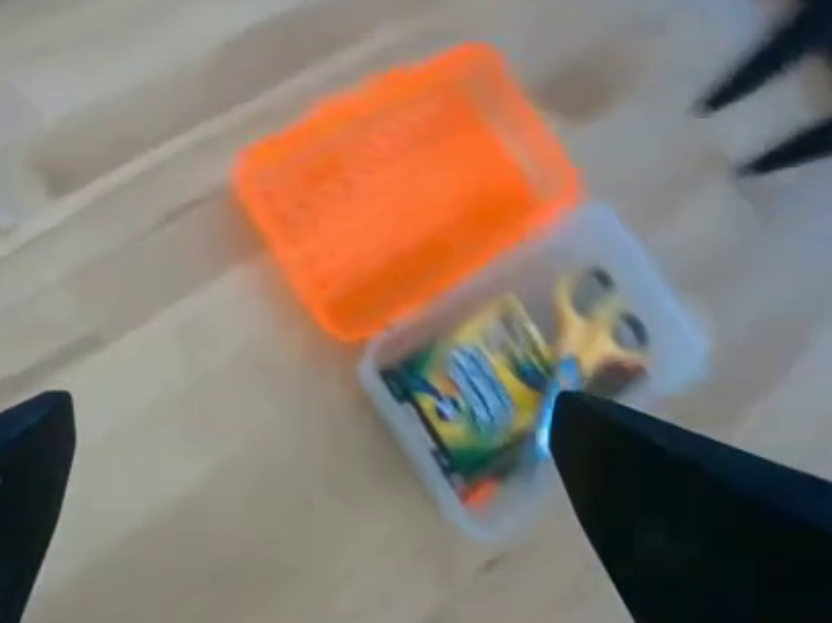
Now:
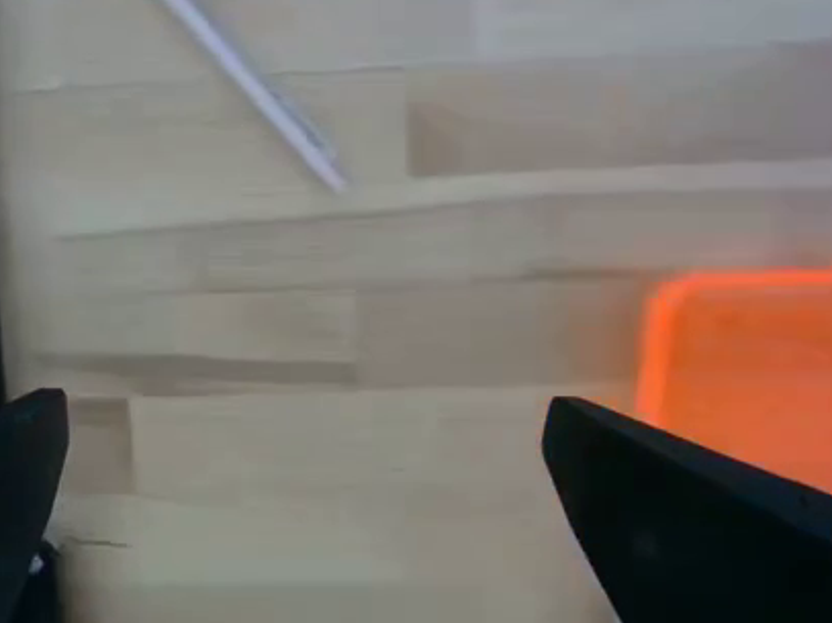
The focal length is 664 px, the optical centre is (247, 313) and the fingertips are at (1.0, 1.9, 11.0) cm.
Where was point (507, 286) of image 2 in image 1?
[155, 233]
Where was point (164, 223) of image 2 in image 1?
out of view
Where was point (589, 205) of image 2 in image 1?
[173, 163]
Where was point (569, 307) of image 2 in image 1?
[200, 226]
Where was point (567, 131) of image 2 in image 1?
[134, 131]
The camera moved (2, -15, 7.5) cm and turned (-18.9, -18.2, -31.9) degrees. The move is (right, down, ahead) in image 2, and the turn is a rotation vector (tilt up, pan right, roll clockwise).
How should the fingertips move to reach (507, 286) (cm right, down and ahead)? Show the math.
Match in image 1: (155, 233)
Lens distortion: small
Without the rotation = (155, 233) rotated by (18.9, 18.2, 31.9) degrees = (490, 18)
Shift in y = 18 - 286 = -268 px
Pixels from centre = 18 - 313 = -295 px
Depth = (focal length × move down - pixels from centre × move ahead) / shift = (664 × (-15) - (-295) × 7.5) / (-268) = (-9960 - (-2212.5)) / (-268) = -7747.5 / (-268) = 28.9 cm
Right of the camera = (x - centre x) × depth / focal length = (507 - 247) × 28.9 / 664 = 11.3 cm
Down from the camera = (y - centre y) × depth / focal length = (286 - 313) × 28.9 / 664 = -1.2 cm
From the fingertips = (right, down, depth) - fingertips = (11.3, -1.2, 28.9) - (1.0, 1.9, 11.0) = (10.3, -3.1, 17.9) cm
Between the fingers? no
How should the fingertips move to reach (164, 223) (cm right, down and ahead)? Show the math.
Match in image 1: out of view, so can't triangulate
Depth ≈ 29.8 cm
Right of the camera = (x - centre x) × depth / focal length = (164 - 247) × 29.8 / 664 = -3.7 cm
Down from the camera = (y - centre y) × depth / focal length = (223 - 313) × 29.8 / 664 = -4.0 cm
From the fingertips = (right, down, depth) - fingertips = (-3.7, -4.0, 29.8) - (1.0, 1.9, 11.0) = (-4.7, -5.9, 18.8) cm
Between the fingers? no
